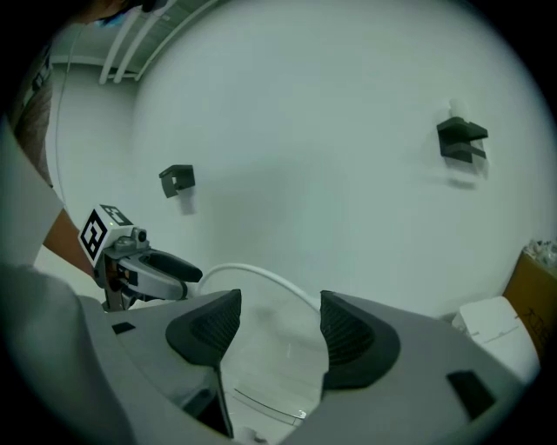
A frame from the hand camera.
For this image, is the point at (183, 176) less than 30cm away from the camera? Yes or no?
no
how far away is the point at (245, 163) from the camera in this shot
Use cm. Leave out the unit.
44.2
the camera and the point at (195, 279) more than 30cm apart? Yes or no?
no
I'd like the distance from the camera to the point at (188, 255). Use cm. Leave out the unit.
75.8
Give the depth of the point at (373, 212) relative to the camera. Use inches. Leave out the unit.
13.4
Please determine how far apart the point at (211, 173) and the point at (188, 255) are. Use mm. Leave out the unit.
579
